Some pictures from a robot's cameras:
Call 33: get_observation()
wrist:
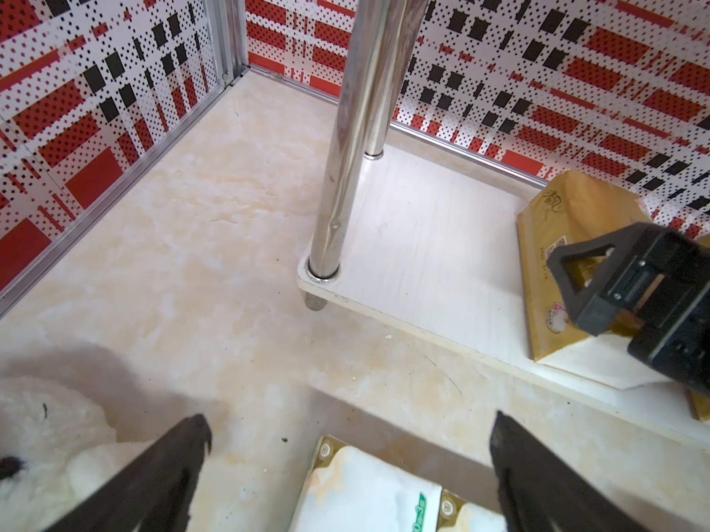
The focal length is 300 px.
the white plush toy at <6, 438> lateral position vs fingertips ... left: 18.3 centimetres
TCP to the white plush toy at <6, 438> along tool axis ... 4.2 centimetres
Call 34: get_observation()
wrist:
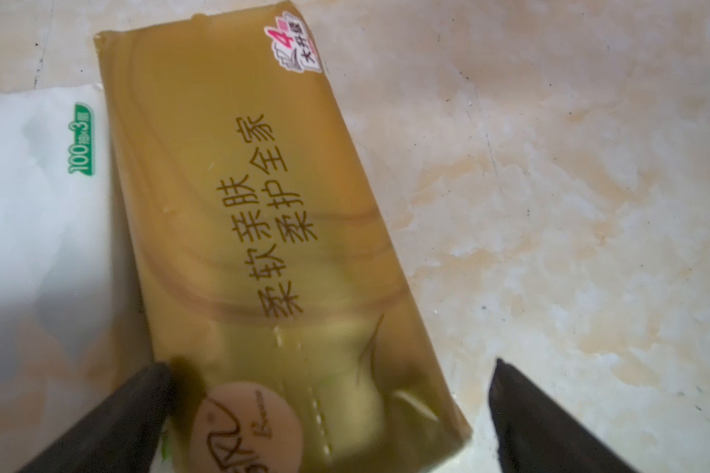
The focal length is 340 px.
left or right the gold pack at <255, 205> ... left
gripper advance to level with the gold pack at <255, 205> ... 2.6 centimetres
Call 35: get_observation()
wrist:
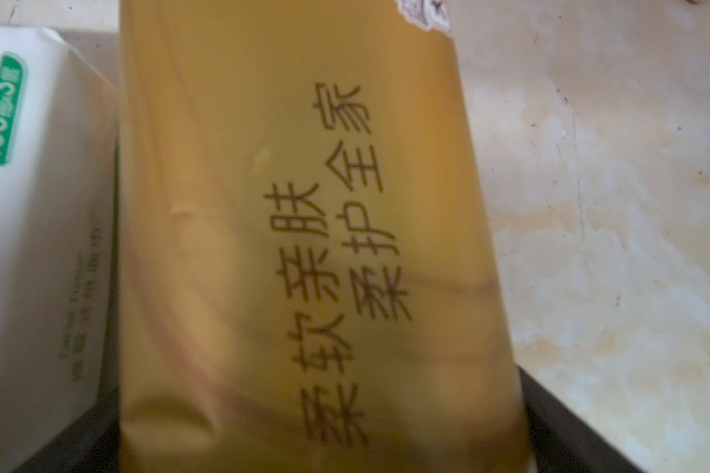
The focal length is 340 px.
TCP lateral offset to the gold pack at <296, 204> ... left: 0.5 centimetres
